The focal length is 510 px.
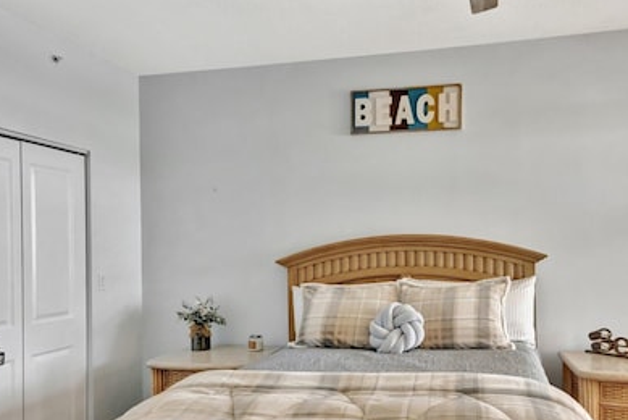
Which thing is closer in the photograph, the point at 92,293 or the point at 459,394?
the point at 459,394

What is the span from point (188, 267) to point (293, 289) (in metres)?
0.86

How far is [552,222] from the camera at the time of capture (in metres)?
2.90

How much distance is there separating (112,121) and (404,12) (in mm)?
2061

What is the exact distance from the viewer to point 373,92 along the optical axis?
3.33 metres

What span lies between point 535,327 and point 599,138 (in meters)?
1.19

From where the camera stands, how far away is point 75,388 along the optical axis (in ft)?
10.7

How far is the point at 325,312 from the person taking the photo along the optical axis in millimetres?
2755

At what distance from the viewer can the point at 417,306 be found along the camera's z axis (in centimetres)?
261

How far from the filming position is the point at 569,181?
9.49 ft

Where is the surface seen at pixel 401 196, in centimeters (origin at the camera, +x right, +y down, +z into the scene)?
(57, -9, 323)

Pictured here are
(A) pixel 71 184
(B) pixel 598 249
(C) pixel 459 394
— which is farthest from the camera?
(A) pixel 71 184

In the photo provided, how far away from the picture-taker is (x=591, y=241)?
281cm

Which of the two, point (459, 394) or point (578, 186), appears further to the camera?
point (578, 186)

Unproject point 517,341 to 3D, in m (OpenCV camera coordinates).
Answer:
(1.10, 0.71, 2.55)

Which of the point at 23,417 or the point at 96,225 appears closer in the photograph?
the point at 23,417

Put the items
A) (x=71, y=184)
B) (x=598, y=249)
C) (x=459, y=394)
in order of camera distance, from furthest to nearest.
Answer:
(x=71, y=184) > (x=598, y=249) > (x=459, y=394)

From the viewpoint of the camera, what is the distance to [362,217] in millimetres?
3300

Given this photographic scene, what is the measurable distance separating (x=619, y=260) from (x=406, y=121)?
61.0 inches

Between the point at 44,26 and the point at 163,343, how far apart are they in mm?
2058

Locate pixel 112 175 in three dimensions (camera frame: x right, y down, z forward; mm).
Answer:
(-1299, -210, 3617)

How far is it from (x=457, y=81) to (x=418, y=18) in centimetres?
53

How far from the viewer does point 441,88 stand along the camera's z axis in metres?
3.18
